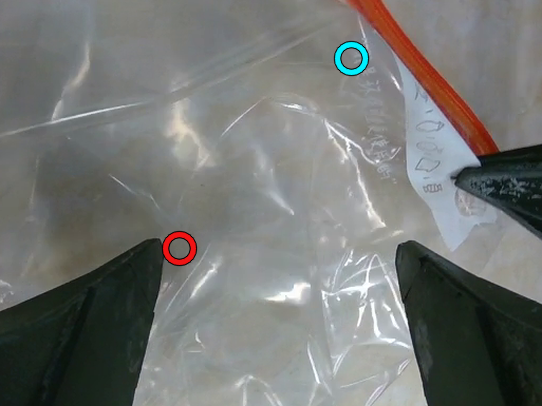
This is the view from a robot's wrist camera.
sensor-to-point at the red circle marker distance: 0.172m
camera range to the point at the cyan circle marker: 0.203m
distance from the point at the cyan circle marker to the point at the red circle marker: 0.123m
